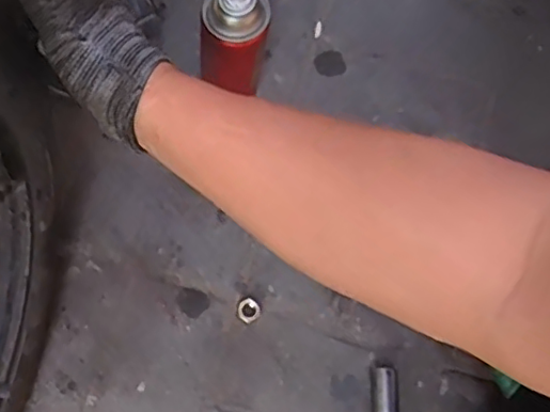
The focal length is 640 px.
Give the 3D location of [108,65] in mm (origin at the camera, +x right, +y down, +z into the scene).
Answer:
(-93, -78, 346)

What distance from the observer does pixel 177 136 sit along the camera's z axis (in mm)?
356

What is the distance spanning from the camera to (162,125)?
1.172 feet

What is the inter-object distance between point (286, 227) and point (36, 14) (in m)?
0.180

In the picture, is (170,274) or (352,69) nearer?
(170,274)

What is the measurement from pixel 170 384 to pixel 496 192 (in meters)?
0.377

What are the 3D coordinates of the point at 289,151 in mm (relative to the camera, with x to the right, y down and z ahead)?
(6, -28, 336)

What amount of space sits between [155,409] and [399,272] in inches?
13.55

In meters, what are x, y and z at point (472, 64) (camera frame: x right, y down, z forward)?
(0.204, -0.152, 0.732)

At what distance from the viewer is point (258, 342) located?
2.008ft

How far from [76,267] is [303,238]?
0.329 metres

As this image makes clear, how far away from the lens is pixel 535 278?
0.977 ft

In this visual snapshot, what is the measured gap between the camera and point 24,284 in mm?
490

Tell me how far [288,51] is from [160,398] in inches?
14.94

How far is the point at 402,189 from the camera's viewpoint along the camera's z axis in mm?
320

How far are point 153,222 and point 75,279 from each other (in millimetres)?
93

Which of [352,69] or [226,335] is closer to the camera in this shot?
[226,335]

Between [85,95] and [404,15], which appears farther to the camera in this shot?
[404,15]

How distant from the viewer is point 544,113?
0.744 m

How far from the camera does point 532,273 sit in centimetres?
29.9

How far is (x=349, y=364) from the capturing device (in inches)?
24.64

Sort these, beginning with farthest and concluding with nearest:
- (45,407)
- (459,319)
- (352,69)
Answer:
1. (352,69)
2. (45,407)
3. (459,319)

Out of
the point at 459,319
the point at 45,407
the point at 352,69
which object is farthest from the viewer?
the point at 352,69
